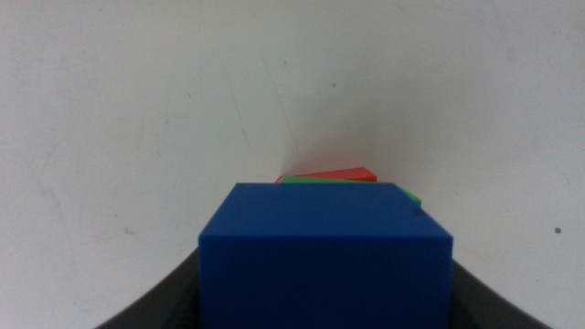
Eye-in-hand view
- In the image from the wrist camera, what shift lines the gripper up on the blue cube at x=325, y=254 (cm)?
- 0.1 cm right and 1.5 cm up
